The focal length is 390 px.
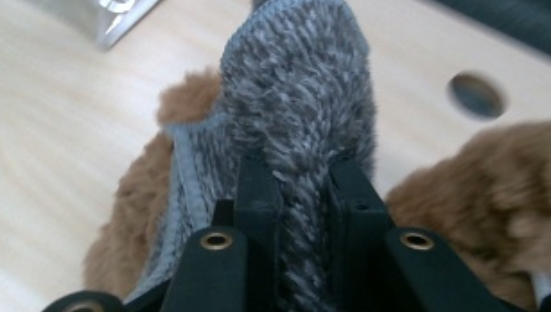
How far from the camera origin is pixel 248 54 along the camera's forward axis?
0.092 m

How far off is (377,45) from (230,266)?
32.3cm

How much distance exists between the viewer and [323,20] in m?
0.093

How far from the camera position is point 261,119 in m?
0.093

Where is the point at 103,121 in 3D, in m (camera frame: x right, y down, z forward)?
(-0.123, -0.025, 0.274)

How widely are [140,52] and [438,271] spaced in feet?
0.971

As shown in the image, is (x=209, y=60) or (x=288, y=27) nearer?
(x=288, y=27)

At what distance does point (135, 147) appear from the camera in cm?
26.7

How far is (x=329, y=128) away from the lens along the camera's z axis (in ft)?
0.304

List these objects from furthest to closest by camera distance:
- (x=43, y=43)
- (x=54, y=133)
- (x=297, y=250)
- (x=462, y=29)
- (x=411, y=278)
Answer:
(x=462, y=29) → (x=43, y=43) → (x=54, y=133) → (x=297, y=250) → (x=411, y=278)

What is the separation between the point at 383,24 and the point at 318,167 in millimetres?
314

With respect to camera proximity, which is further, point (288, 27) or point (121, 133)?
point (121, 133)

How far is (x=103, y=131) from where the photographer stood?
0.885 ft

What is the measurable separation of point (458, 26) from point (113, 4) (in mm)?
317

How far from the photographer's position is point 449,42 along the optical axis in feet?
1.195

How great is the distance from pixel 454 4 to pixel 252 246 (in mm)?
1610

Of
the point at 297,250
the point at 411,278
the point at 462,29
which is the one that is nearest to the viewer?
the point at 411,278

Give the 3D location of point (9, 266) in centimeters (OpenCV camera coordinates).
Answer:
(-15.5, 6.5, 22.0)

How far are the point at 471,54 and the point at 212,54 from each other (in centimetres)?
23.4

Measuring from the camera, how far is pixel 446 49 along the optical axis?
35.8 cm

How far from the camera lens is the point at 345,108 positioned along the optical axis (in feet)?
0.313

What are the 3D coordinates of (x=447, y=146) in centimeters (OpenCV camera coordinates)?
(13.3, -0.8, 30.6)

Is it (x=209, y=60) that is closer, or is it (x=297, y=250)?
(x=297, y=250)
